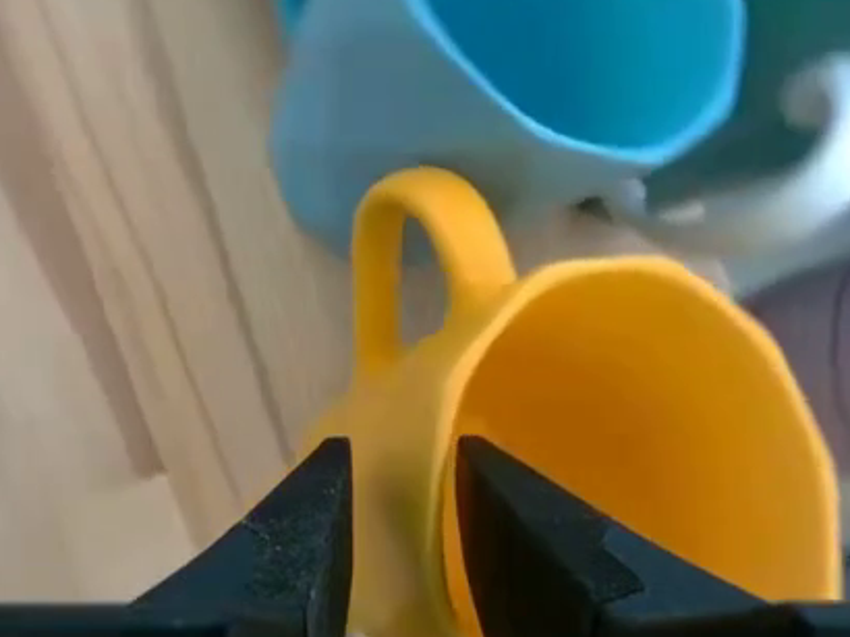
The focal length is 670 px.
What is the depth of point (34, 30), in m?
0.329
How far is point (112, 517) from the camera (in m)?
0.304
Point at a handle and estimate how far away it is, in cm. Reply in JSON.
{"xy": [755, 218], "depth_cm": 16.1}
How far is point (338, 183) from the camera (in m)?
0.180
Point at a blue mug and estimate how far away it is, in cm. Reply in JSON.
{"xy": [533, 79], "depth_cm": 18.0}
